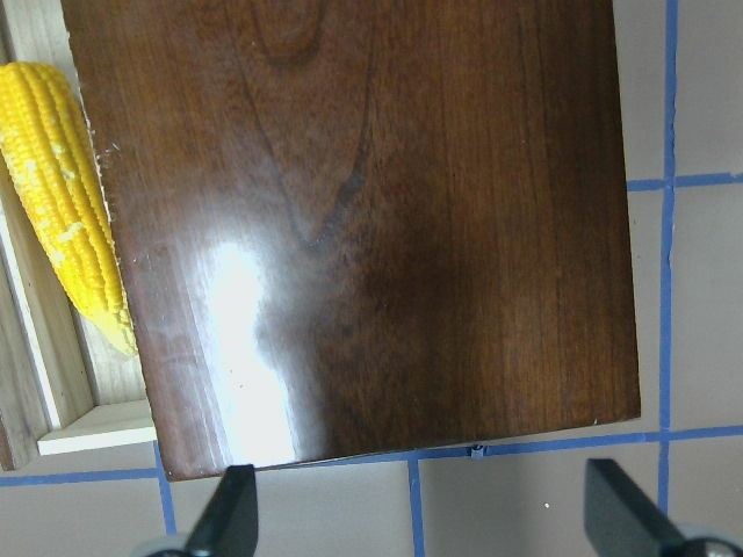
> Calculate the tool-frame translation, excluding approach, that aligns the gripper with the corn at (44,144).
1) 199 mm left; 117 mm up
2) 199 mm left; 117 mm down
3) 199 mm right; 117 mm down
4) 199 mm right; 117 mm up
1
> Please estimate how far the corn lies ahead of the gripper tips along its pointing axis.
1) 280 mm
2) 154 mm
3) 512 mm
2
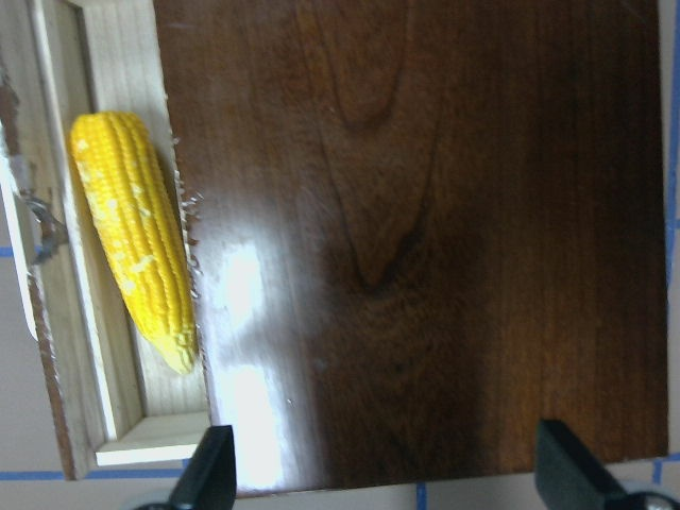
> Calculate the tool-frame translation, excluding approach, that aligns the gripper with the corn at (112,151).
1) 155 mm right; 105 mm down
2) 155 mm left; 105 mm up
3) 155 mm left; 105 mm down
4) 155 mm right; 105 mm up
2
> Please estimate how far the corn lies ahead of the gripper tips along its pointing axis.
1) 153 mm
2) 1010 mm
3) 539 mm
4) 287 mm
1
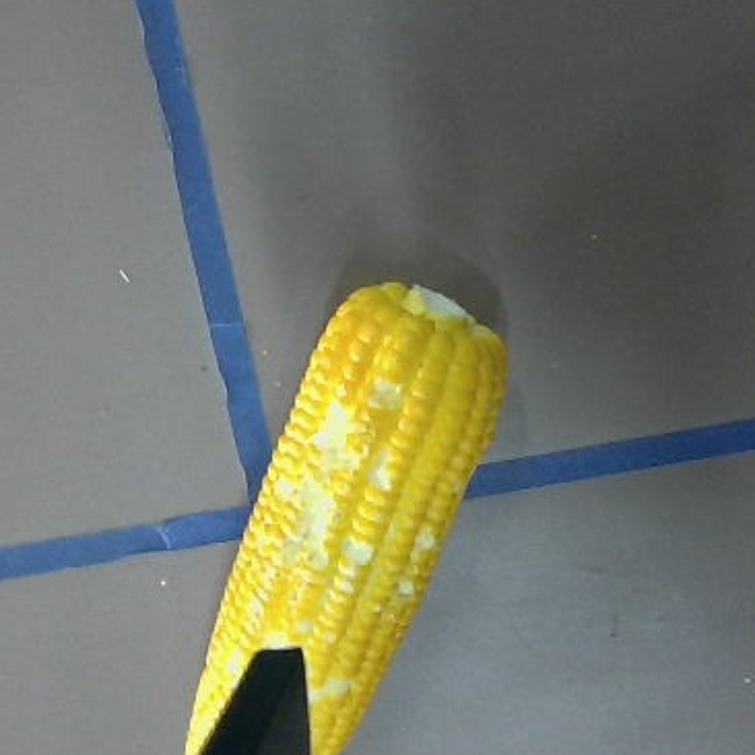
> Calculate the tool-frame translation, excluding approach, that aligns the gripper with the corn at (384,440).
1) 45 mm left; 20 mm up
2) 45 mm left; 20 mm down
3) 45 mm right; 20 mm up
4) 45 mm right; 20 mm down
1
> Please estimate how far the corn lies ahead of the gripper tips along its pointing axis.
1) 46 mm
2) 74 mm
2
